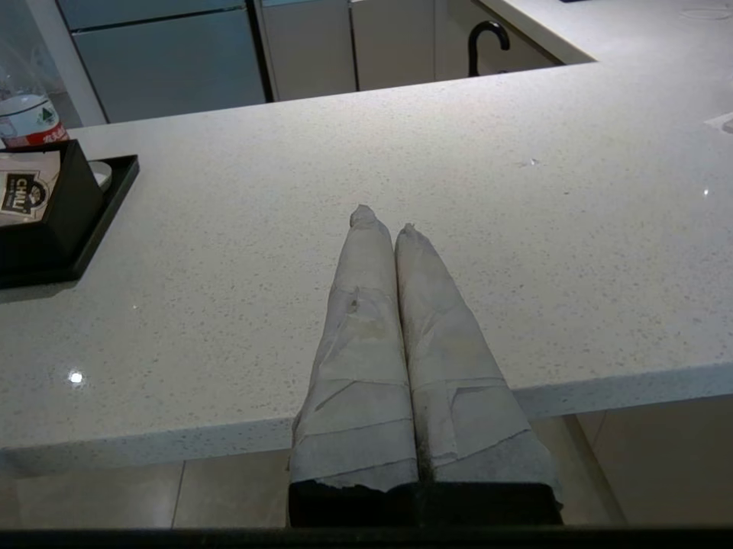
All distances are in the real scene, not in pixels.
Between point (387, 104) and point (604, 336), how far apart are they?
50.0cm

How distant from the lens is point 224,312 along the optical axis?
1.377 feet

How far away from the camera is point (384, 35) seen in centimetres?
185.7

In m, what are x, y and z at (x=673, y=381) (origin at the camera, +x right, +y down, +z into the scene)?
(0.214, 0.075, 0.350)

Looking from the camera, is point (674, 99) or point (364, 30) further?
point (364, 30)

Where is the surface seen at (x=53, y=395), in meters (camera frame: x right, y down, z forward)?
(-0.236, 0.091, 0.364)

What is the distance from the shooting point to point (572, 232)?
467 mm

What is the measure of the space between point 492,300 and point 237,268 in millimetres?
233

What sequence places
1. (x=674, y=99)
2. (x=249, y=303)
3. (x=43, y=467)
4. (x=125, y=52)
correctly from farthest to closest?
1. (x=125, y=52)
2. (x=674, y=99)
3. (x=249, y=303)
4. (x=43, y=467)

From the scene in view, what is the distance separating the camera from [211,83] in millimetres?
1840

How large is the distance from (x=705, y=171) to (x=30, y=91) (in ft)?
2.347

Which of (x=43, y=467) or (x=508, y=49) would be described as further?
(x=508, y=49)

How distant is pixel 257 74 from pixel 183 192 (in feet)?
4.700

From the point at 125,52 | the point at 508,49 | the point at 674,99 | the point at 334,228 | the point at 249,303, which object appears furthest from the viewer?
the point at 125,52

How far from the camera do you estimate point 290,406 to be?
0.343 meters

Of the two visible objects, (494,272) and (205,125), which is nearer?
(494,272)

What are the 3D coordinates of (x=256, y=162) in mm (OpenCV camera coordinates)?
(-141, -143, 631)

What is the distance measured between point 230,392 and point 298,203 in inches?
9.89

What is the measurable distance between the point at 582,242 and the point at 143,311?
39.8 centimetres

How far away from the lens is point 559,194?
0.519m

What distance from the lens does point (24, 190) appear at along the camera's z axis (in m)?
0.470

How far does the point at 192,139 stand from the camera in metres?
0.705

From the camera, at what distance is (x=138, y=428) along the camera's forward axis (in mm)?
337
